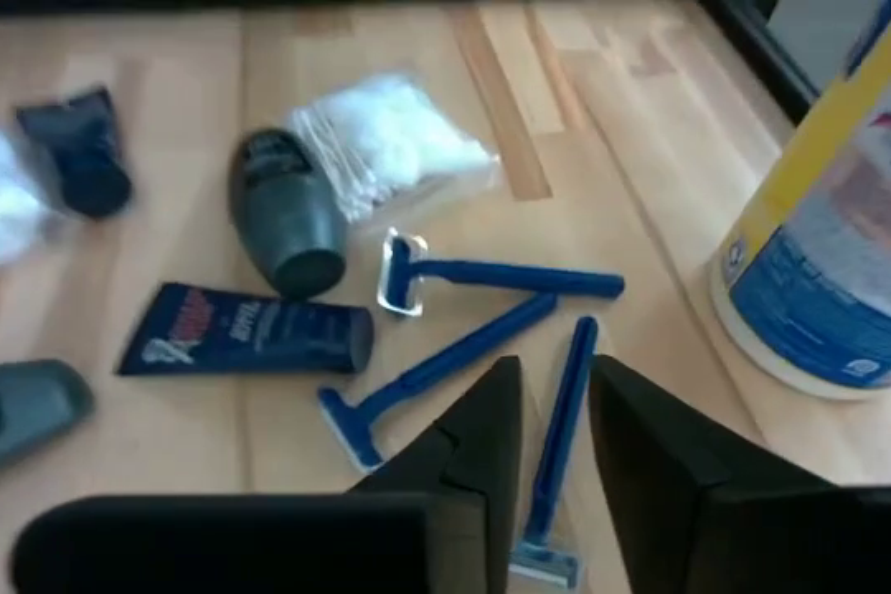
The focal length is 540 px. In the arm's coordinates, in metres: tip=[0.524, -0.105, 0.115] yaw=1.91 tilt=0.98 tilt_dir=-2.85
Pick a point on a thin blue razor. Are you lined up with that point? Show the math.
Thin blue razor: pixel (545, 563)
Going straight down, the gripper lands at: (523, 520)
Offset right in the image: about 0.008 m
Offset up in the image: about -0.016 m
Image right, in the arm's axes = (cos(yaw), sin(yaw)) = (cos(1.91), sin(1.91)) = (-0.333, 0.943)
Image up, in the arm's axes = (-sin(yaw), cos(yaw)) = (-0.943, -0.333)
Move = offset right * image right + offset up * image up = 0.008 * (-0.333, 0.943) + (-0.016) * (-0.943, -0.333) = (0.012, 0.013) m
Goal = tip + move = (0.524, -0.105) + (0.012, 0.013) = (0.536, -0.092) m
Distance to move = sqrt(0.012^2 + 0.013^2) = 0.018 m
Lined up (within 0.02 m)? 0.018 < 0.02, so yes
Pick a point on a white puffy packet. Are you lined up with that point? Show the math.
White puffy packet: pixel (403, 162)
Going straight down, the gripper lands at: (523, 520)
Offset right in the image: about -0.063 m
Offset up in the image: about 0.167 m
Image right, in the arm's axes = (cos(yaw), sin(yaw)) = (cos(1.91), sin(1.91)) = (-0.333, 0.943)
Image up, in the arm's axes = (-sin(yaw), cos(yaw)) = (-0.943, -0.333)
Move = offset right * image right + offset up * image up = -0.063 * (-0.333, 0.943) + 0.167 * (-0.943, -0.333) = (-0.137, -0.115) m
Goal = tip + move = (0.524, -0.105) + (-0.137, -0.115) = (0.387, -0.220) m
Distance to move = sqrt((-0.137)^2 + (-0.115)^2) = 0.179 m
Lined up (within 0.02 m)? 0.179 >= 0.02, so no
